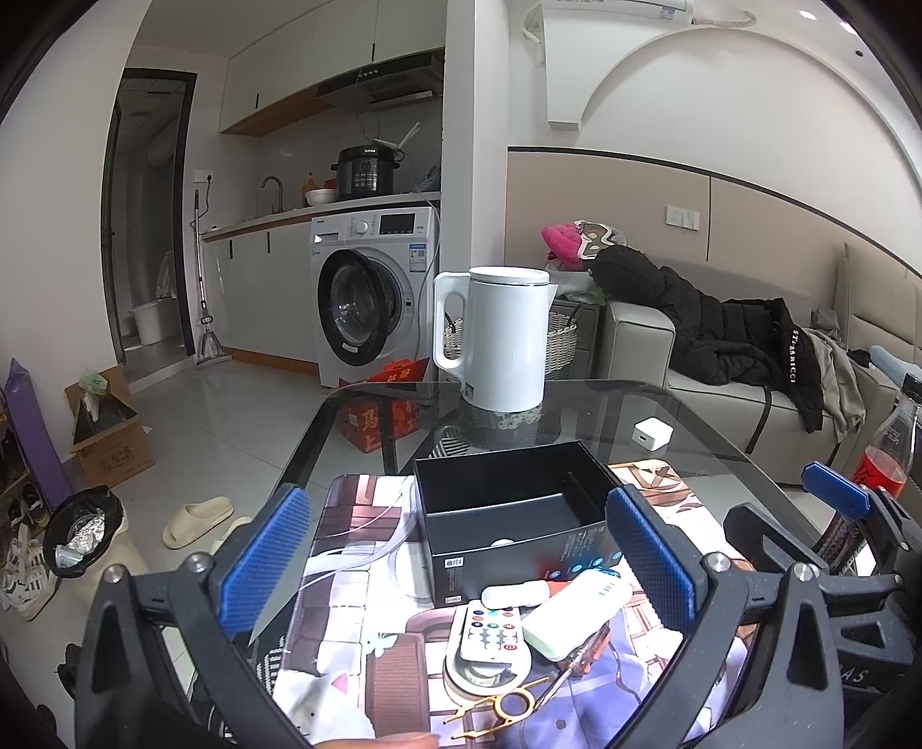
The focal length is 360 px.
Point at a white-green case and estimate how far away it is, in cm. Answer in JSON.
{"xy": [576, 614], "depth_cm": 20.1}
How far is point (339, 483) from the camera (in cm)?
38.7
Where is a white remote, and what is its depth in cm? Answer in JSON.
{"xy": [492, 628], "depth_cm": 19.9}
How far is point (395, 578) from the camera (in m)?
0.27
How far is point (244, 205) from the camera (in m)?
2.04
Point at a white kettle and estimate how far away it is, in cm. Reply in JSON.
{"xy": [501, 335], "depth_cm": 53.8}
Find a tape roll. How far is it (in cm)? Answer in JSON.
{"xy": [490, 672], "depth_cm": 18.9}
